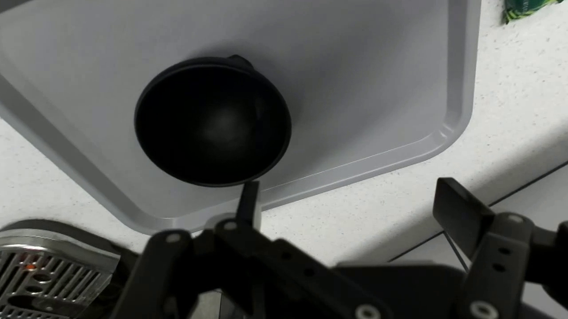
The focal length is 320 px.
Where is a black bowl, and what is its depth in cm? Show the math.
Location: (213, 123)
Endpoints: (137, 139), (286, 105)
Span in pixels = sqrt((286 - 137)^2 + (139 - 105)^2) = 153 px
Physical span: about 12.0 cm
Distance = focal length * physical span / span in pixels = 320 * 12.0 / 153 = 25.1 cm
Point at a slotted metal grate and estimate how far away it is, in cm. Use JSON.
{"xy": [72, 283], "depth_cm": 41.1}
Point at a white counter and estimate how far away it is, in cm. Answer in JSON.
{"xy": [510, 97], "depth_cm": 35.7}
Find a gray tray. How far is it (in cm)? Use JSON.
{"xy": [368, 83], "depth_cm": 32.1}
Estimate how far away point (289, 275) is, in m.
0.082
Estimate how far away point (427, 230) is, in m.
0.508
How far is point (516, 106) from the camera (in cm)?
36.7
